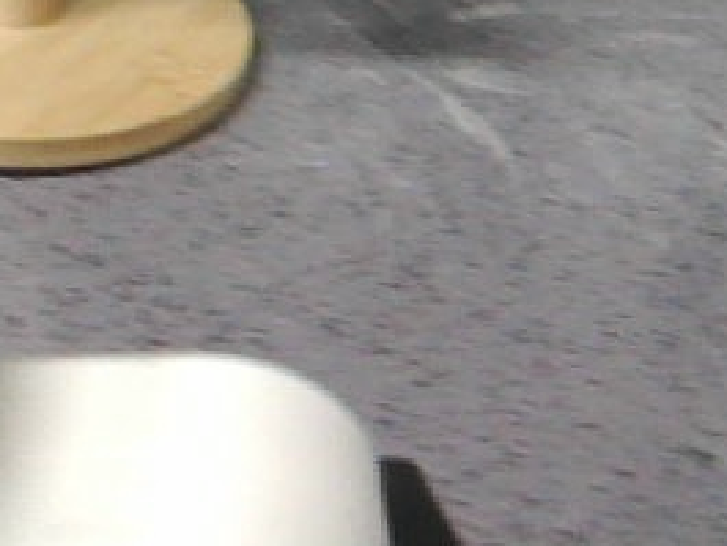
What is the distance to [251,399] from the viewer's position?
9.3cm

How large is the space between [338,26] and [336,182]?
0.088m

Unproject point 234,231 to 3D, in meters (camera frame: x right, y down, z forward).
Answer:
(-0.030, -0.010, 0.313)

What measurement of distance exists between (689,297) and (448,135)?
0.081 metres

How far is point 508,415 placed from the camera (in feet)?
0.900

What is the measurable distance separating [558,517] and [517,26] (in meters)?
0.208

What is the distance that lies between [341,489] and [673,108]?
31.9cm

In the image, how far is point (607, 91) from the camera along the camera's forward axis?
393 millimetres

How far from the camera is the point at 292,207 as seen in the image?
325mm

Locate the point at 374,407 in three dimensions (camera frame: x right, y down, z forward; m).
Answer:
(0.002, 0.027, 0.271)

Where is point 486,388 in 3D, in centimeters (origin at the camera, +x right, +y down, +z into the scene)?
(2.5, 2.4, 28.0)

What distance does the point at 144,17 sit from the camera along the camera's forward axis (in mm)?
366

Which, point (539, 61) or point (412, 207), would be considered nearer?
point (412, 207)

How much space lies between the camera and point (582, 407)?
0.917 ft

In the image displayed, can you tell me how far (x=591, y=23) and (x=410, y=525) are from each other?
13.76 inches

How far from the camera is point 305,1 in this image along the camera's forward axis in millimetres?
417

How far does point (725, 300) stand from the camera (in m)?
0.316

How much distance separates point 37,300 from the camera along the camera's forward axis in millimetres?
284

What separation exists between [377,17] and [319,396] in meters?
0.330
